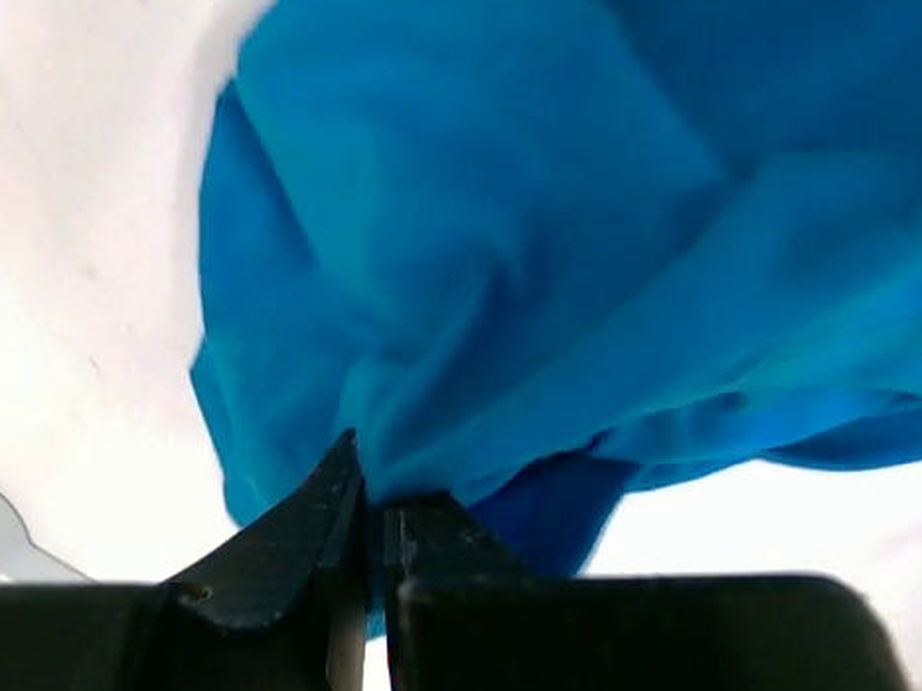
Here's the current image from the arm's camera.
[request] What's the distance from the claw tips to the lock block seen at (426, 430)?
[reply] The camera can't see the lock block from here.
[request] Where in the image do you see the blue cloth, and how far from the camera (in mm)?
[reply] (561, 216), 206 mm
